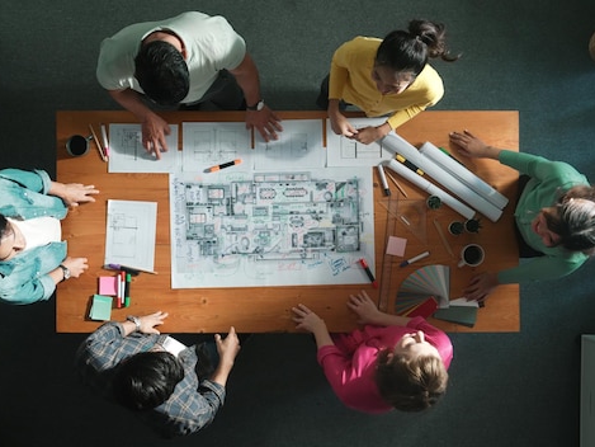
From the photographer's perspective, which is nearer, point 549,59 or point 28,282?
point 28,282

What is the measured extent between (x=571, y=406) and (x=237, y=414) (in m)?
1.71

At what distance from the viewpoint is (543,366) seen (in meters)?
2.66

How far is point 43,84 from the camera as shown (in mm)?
2598

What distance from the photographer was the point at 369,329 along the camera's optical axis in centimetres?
190

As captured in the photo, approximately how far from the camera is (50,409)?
2566 mm

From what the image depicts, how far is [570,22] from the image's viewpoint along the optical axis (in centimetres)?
268

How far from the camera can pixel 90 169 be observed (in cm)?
192

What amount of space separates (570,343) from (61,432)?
2639 millimetres

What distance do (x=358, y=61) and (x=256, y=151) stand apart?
0.50 m

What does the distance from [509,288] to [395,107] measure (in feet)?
2.64

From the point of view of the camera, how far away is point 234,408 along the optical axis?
8.54ft

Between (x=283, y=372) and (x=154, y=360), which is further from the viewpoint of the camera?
(x=283, y=372)

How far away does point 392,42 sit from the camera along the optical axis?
5.15 ft

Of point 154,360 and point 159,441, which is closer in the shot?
point 154,360

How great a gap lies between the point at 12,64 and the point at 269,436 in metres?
2.31

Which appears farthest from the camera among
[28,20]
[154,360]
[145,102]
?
[28,20]

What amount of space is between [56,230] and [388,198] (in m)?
1.25

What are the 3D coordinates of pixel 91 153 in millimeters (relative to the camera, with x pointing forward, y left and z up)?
(1920, 778, 266)

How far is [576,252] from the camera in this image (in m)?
1.72

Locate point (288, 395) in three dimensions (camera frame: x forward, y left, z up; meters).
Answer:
(2.61, 0.05, -0.88)

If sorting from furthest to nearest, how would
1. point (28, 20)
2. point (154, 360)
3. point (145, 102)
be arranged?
point (28, 20) → point (145, 102) → point (154, 360)

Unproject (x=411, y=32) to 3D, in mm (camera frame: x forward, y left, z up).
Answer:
(1610, -356, 597)
